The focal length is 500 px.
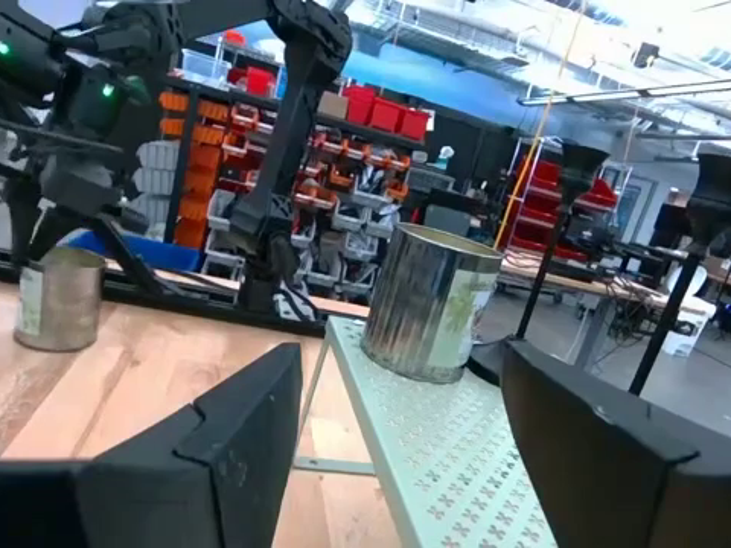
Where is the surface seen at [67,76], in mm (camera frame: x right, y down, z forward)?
(-269, -178, 434)

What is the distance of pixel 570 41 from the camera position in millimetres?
4426

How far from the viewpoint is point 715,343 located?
528.4 centimetres

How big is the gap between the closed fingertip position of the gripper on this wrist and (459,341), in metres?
0.220

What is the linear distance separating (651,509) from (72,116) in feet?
1.677

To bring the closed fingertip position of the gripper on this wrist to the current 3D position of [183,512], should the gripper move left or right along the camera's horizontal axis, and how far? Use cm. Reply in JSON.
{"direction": "left", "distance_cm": 2.6}

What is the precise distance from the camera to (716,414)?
3.309 metres

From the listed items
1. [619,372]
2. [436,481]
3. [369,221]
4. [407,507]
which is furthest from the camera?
[619,372]

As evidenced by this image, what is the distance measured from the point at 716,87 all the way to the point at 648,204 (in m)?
1.148

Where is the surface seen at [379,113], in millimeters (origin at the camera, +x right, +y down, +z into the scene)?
(63, -729, 2246)

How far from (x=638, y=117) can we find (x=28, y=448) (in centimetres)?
573.7

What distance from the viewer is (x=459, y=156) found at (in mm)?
4467

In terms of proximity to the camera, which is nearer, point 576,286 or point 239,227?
point 239,227

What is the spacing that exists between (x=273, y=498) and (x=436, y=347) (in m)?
0.243

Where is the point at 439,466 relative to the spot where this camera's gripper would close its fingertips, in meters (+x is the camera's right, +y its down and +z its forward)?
(0.028, 0.072, 0.124)

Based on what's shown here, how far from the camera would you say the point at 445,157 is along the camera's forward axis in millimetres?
4428

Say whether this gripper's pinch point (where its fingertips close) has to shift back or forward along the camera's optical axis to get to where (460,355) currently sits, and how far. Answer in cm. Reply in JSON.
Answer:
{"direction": "forward", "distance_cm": 21.8}

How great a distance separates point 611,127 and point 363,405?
5.587m

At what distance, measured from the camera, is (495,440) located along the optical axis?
273mm

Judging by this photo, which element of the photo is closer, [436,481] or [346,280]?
[436,481]

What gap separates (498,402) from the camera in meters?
0.324

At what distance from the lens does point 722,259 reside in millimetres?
5042

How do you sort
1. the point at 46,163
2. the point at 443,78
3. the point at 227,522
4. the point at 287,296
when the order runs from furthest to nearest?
the point at 443,78
the point at 287,296
the point at 46,163
the point at 227,522

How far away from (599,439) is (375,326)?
0.264 m

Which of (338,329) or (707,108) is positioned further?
(707,108)

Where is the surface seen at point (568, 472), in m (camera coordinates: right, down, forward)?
(0.033, 0.032, 0.080)

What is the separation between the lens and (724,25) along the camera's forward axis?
13.524 feet
